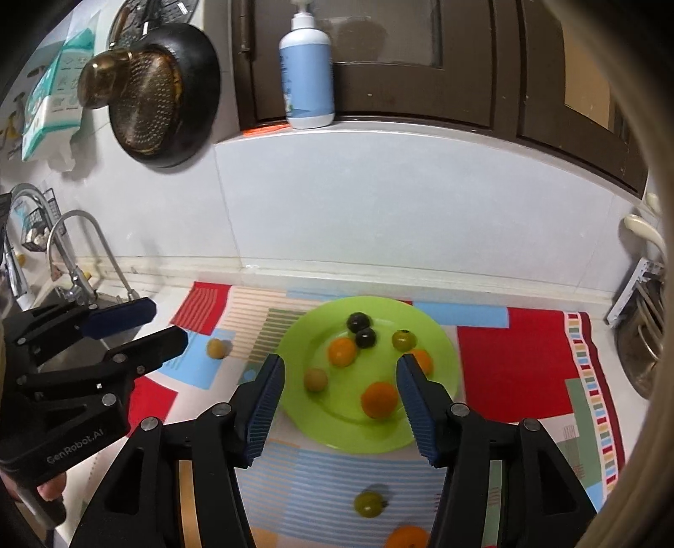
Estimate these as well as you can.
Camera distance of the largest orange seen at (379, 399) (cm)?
23.3
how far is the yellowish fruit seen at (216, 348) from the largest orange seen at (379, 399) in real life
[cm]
22.2
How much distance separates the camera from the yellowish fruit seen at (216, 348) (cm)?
31.4
